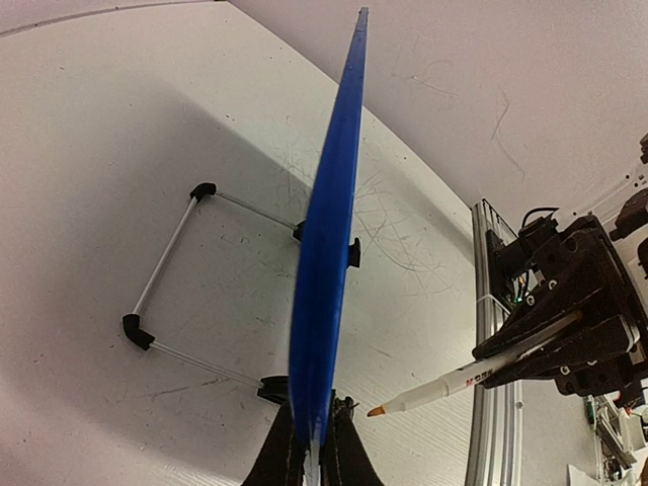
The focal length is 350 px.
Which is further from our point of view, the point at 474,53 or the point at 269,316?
the point at 474,53

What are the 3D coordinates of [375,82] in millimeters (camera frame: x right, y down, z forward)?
(122, -316, 652)

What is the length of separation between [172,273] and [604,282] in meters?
0.276

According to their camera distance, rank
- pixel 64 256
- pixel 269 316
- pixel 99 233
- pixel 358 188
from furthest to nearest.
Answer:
1. pixel 358 188
2. pixel 269 316
3. pixel 99 233
4. pixel 64 256

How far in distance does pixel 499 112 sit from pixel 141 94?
632 millimetres

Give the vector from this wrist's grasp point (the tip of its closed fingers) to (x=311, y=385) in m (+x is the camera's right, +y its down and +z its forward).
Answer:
(-0.001, -0.025, -0.036)

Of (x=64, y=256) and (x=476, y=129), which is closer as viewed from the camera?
(x=64, y=256)

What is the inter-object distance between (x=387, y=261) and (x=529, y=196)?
486mm

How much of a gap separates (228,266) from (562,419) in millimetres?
628

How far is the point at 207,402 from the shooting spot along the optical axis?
7.90 inches

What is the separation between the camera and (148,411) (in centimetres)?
17.5

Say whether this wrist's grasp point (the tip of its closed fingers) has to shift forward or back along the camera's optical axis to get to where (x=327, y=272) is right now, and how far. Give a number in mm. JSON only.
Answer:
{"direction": "back", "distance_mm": 40}

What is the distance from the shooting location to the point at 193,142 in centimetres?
32.7

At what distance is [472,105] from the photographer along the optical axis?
61.0 centimetres

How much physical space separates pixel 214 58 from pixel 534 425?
0.724 m

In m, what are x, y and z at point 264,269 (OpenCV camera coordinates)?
(-0.044, 0.028, 0.293)

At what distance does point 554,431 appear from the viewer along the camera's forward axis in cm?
41.4

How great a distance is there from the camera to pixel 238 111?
0.402 meters

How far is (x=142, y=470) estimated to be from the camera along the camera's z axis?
15.1 cm

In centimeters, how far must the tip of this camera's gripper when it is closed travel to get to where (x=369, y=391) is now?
21.2

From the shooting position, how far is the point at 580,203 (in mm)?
626

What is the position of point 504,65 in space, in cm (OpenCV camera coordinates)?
(36.7, -33.2, 54.2)

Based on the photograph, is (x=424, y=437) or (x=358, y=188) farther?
(x=358, y=188)

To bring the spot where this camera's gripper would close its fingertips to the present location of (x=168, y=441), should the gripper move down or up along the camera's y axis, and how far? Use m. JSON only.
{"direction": "down", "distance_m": 0.073}

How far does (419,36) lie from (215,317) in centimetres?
61.9

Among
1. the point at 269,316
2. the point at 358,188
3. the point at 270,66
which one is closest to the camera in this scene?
the point at 269,316

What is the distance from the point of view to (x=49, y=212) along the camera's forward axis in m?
0.200
